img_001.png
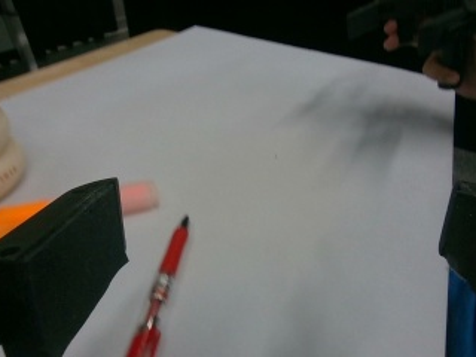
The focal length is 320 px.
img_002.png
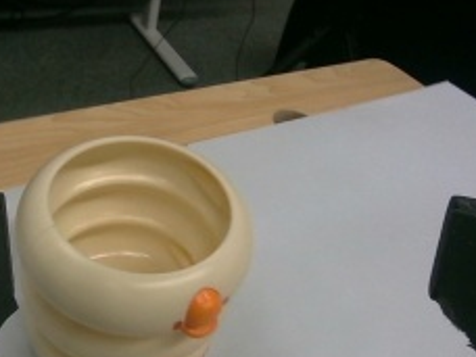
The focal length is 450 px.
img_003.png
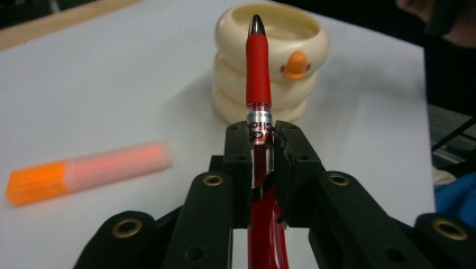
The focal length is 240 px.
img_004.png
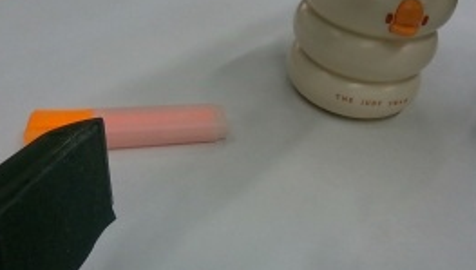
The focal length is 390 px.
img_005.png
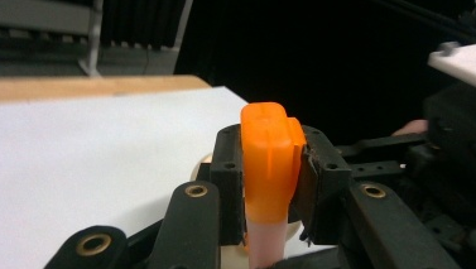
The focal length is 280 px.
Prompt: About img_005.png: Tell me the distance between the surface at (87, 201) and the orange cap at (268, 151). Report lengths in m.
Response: 0.251 metres

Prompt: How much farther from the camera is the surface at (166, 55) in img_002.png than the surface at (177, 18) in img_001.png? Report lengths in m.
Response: 0.267 metres

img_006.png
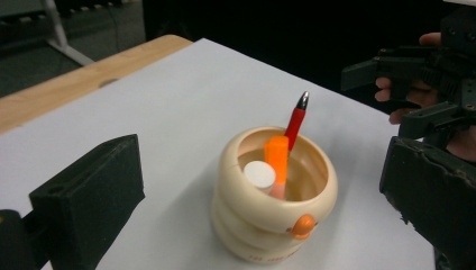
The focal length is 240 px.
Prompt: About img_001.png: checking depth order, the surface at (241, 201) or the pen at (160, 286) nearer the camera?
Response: the pen at (160, 286)

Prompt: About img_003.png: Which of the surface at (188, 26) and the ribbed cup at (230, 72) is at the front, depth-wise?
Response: the ribbed cup at (230, 72)

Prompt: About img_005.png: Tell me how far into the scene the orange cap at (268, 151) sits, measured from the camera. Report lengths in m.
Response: 0.090 metres

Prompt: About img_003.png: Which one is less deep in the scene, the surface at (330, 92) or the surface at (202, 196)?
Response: the surface at (202, 196)

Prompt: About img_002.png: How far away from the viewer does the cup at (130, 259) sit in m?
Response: 0.259 metres

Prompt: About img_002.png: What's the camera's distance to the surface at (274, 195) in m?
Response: 0.369 metres

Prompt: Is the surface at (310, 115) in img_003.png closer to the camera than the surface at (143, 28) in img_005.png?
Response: yes

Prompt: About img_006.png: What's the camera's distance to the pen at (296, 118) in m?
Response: 0.215 metres

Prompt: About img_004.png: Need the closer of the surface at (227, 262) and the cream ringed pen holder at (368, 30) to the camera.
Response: the surface at (227, 262)

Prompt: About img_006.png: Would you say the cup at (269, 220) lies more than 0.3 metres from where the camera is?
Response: no

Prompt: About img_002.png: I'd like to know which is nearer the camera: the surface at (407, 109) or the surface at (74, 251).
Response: the surface at (74, 251)

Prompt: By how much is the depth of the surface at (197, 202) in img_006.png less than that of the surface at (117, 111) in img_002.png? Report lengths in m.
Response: 0.154 metres

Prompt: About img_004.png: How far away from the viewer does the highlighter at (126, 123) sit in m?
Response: 0.239 metres

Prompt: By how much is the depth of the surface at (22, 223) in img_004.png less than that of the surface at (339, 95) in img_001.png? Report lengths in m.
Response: 0.385 metres

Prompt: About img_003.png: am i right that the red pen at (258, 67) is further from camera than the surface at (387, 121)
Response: no

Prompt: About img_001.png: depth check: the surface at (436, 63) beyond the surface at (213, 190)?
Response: yes

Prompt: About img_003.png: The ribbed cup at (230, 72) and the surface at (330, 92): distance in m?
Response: 0.168 metres

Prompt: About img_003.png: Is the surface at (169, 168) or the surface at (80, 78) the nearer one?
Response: the surface at (169, 168)

